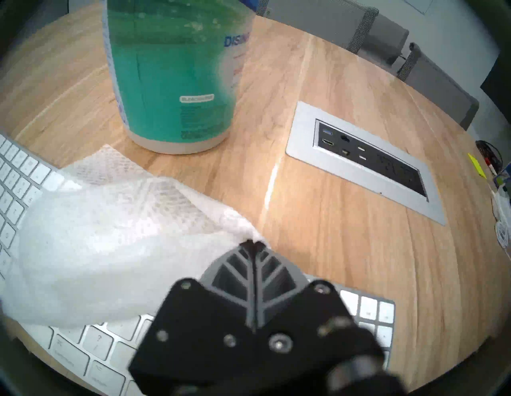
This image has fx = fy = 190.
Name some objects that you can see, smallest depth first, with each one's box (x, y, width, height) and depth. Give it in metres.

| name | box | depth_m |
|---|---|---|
| green disinfecting wipes container | [103, 0, 156, 154] | 0.104 |
| gray mesh chair | [257, 0, 122, 53] | 0.597 |
| gray mesh chair | [357, 14, 52, 61] | 1.535 |

